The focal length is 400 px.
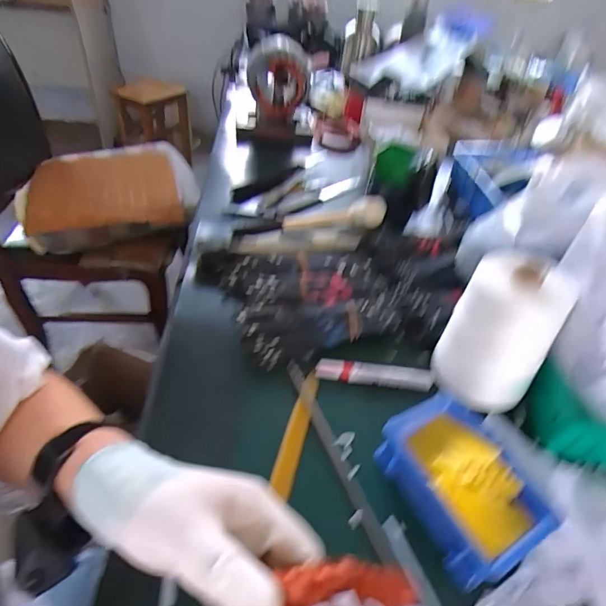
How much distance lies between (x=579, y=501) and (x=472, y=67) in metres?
1.343

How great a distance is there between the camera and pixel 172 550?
0.650 feet

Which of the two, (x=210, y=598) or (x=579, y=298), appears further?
(x=579, y=298)

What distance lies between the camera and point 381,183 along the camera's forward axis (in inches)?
29.20

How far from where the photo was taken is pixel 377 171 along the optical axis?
76.5cm

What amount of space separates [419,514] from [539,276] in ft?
0.866

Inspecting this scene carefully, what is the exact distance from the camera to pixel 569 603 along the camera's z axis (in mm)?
355

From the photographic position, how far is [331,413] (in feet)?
1.507

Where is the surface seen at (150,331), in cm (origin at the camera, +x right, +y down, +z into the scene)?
(-47.0, 8.9, 125.0)

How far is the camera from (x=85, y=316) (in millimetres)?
1232

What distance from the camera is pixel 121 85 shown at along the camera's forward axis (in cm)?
231.1

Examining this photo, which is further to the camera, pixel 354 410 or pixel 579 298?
pixel 354 410

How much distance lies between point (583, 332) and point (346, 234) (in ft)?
1.234

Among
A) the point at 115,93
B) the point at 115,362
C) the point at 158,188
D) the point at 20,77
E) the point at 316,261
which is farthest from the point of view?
the point at 115,93

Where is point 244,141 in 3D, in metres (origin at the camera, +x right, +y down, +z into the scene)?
(-0.151, -0.416, 1.043)

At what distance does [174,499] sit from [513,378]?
0.397m

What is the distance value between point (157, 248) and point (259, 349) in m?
0.718

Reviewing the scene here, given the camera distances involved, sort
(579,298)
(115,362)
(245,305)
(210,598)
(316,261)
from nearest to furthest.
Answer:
(210,598), (579,298), (245,305), (316,261), (115,362)

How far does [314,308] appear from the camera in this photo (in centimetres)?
53.8

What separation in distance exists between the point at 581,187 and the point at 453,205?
312 mm

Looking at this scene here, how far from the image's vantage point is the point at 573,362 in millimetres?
423

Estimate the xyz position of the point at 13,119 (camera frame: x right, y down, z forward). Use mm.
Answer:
(-1009, -638, 1407)

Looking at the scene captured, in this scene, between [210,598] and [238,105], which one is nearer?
[210,598]
